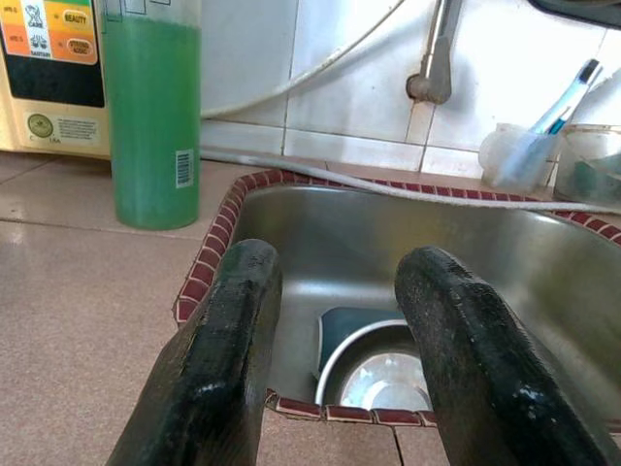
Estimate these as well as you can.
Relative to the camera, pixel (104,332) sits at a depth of 177 millimetres.
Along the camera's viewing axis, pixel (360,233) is 480 millimetres out.
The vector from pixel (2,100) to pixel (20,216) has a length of 114 millimetres.
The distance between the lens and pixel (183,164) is 270 millimetres.
